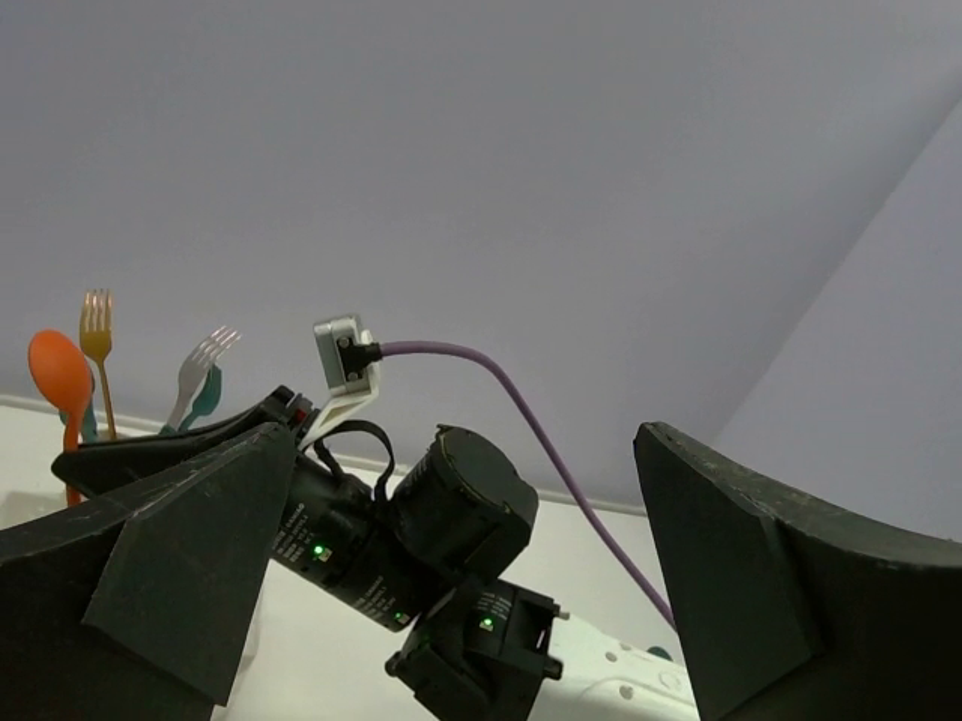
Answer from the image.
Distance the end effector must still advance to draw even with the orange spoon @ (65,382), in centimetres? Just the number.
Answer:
10.2
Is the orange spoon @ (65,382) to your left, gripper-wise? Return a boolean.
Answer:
True
